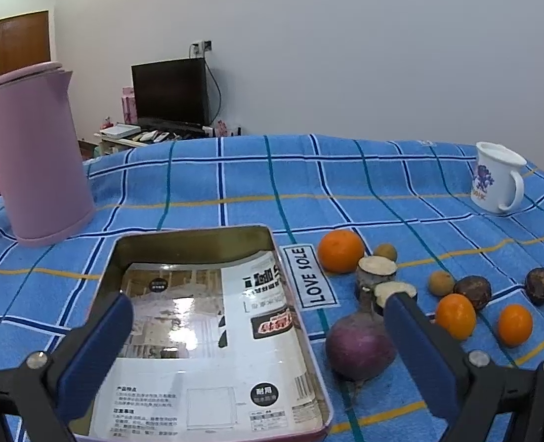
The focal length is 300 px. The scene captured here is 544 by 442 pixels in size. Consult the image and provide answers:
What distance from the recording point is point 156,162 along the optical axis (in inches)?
17.57

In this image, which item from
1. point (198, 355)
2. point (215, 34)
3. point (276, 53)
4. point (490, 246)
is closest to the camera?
point (198, 355)

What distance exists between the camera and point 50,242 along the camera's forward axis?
32.1 cm

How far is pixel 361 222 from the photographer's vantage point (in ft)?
1.23

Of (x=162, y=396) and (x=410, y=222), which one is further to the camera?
(x=410, y=222)

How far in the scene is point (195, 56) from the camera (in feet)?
5.71

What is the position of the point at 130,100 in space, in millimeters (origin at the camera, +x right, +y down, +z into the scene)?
(-1169, -990, 2163)

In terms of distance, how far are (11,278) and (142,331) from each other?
0.20 meters

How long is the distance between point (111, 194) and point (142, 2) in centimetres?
231.4

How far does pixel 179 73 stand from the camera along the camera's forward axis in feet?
5.68

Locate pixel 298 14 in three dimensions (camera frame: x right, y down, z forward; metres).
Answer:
(0.150, -1.076, 1.307)

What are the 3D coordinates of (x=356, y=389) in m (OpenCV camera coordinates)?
(0.061, 0.120, 0.184)

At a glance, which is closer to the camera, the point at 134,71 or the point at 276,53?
the point at 276,53

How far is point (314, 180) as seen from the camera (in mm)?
463

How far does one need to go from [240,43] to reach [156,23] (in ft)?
2.79

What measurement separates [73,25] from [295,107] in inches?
122.67

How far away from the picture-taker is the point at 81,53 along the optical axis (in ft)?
8.29

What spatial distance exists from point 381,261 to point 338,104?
1.35 meters

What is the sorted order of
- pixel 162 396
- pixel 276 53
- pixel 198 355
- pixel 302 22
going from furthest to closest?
pixel 276 53 → pixel 302 22 → pixel 198 355 → pixel 162 396

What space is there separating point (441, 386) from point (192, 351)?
0.19m

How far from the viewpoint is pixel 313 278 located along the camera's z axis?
11.37 inches

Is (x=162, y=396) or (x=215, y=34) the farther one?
(x=215, y=34)

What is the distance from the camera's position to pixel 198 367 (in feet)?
0.66
